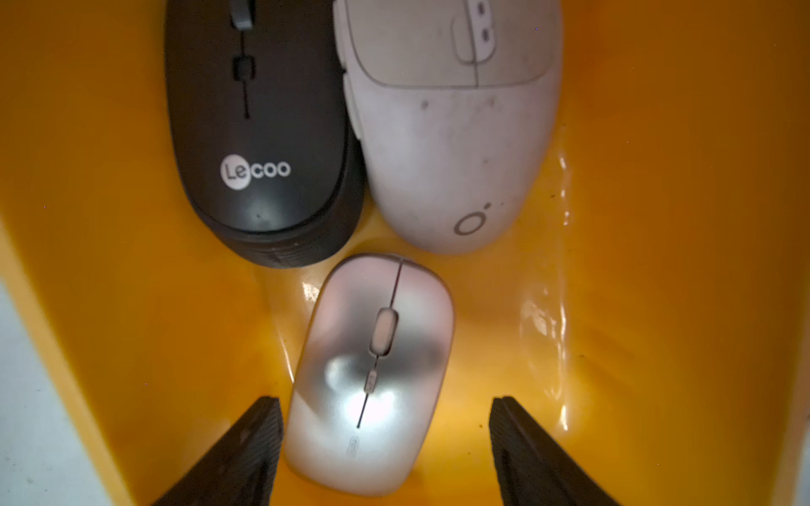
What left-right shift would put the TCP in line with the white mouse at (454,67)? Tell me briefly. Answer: Maybe 15 mm right.
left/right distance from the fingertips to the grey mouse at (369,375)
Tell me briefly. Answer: About 10 mm left.
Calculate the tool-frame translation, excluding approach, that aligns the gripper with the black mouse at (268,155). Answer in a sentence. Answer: To center the black mouse at (268,155) on the tool axis, the gripper moves 39 mm left and 74 mm up.
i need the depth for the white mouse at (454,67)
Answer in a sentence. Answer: I'd estimate 72 mm.
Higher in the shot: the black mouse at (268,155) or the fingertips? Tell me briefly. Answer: In the shot, the black mouse at (268,155) appears higher than the fingertips.
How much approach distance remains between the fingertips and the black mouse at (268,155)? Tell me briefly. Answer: Approximately 28 mm.
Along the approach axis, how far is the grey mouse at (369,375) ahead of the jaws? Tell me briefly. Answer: Approx. 20 mm.
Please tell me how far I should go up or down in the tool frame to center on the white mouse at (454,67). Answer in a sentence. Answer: The up/down offset of the white mouse at (454,67) from the tool axis, in gripper coordinates, is 95 mm up.
